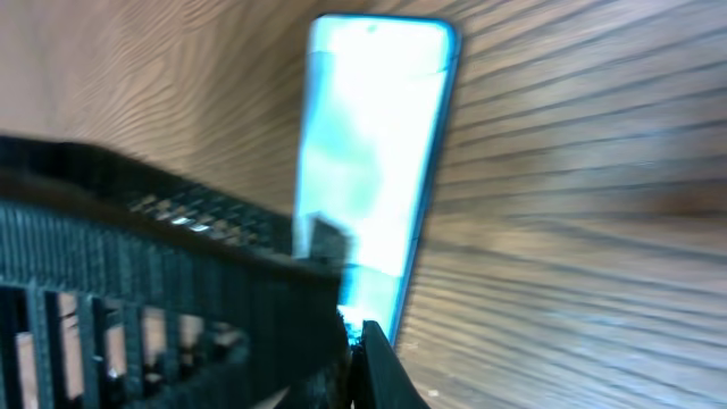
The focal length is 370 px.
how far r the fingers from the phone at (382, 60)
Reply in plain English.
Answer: About 4.4 inches straight-line.
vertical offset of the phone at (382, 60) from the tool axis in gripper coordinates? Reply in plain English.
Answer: Shift 2.4 inches up.
